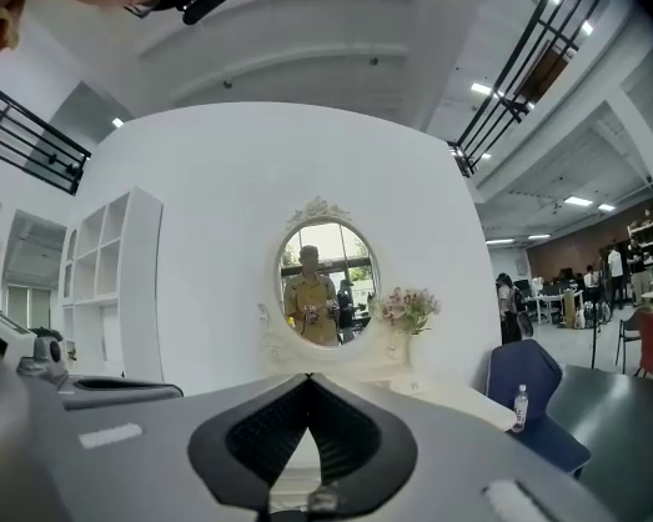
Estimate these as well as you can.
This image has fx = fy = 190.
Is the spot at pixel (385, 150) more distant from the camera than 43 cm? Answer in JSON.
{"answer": true}
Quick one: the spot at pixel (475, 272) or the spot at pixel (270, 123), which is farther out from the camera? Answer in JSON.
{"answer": "spot at pixel (270, 123)"}
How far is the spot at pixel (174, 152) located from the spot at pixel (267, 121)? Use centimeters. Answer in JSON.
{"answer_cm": 75.7}
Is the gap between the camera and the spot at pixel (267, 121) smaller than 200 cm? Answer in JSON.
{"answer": true}
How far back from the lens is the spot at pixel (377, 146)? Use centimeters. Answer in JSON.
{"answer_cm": 98.6}
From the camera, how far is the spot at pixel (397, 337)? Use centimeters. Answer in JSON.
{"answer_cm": 71.4}
